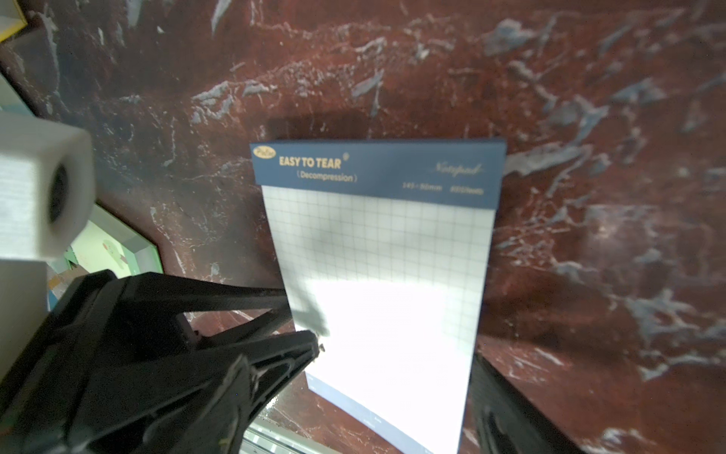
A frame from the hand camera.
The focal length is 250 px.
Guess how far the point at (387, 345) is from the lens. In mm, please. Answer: 115
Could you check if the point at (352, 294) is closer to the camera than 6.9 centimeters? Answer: no
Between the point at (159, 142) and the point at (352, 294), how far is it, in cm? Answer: 14.5
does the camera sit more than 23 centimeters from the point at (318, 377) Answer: no
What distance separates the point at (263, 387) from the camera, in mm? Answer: 119
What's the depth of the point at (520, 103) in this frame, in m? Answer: 0.072
